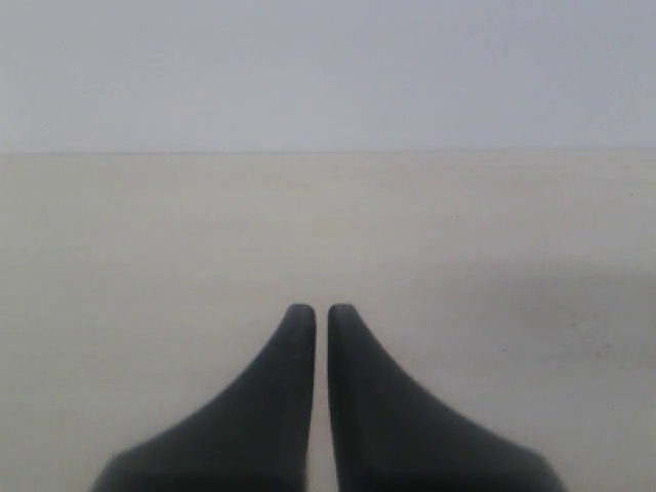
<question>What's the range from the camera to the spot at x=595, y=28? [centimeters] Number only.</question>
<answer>58.8</answer>
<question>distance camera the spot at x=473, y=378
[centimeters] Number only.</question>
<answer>34.1</answer>
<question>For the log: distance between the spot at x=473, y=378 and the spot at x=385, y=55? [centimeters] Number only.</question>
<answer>40.5</answer>
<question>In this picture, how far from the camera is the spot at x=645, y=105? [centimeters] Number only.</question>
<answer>64.0</answer>
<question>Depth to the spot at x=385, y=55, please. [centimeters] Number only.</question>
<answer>60.6</answer>
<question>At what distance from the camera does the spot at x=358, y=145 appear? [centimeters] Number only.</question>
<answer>67.0</answer>
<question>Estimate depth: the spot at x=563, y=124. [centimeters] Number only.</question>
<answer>65.5</answer>
